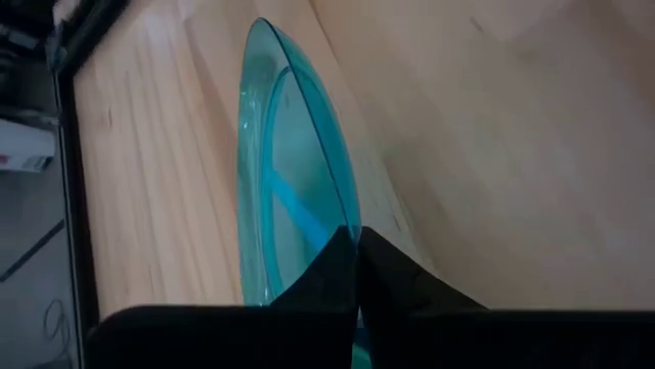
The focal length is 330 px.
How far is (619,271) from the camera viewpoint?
153mm

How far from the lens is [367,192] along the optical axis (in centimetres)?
22.5

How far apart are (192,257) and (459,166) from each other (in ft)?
0.806

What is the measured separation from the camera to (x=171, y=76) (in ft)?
1.204

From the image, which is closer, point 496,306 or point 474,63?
point 496,306

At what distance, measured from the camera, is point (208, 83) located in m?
0.330

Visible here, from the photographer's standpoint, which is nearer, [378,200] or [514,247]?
[514,247]

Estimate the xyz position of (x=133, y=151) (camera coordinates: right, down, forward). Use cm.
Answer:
(-23.2, -4.3, 38.8)

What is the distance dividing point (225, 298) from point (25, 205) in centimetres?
356.3

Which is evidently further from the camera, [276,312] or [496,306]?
[496,306]

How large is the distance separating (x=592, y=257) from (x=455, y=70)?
0.126 m

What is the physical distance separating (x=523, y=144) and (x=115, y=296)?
1.380ft

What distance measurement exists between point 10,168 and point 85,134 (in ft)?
10.183

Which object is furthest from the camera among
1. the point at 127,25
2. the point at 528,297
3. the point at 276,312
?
the point at 127,25

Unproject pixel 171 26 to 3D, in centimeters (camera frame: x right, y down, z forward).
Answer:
(-18.4, -18.7, 38.0)

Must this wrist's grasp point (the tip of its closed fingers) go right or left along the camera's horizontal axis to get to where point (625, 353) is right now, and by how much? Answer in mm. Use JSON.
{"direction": "right", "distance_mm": 23}

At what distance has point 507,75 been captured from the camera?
18.9cm

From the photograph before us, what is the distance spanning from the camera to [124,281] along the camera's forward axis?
36.2cm

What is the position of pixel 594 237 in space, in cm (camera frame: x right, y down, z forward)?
(12.8, 2.4, 15.9)

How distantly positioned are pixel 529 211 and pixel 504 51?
0.307 ft

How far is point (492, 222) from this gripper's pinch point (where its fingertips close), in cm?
10.9

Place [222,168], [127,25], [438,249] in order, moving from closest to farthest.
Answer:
[438,249]
[222,168]
[127,25]

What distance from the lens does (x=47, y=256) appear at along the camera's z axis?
2.379 metres

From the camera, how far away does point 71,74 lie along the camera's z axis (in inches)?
19.73

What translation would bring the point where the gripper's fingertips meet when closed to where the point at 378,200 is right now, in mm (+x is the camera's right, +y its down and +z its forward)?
(22, -11, 110)

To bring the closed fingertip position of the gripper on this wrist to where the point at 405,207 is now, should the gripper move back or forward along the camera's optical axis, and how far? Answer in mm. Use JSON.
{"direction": "forward", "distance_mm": 100}

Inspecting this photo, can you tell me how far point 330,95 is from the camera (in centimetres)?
25.2
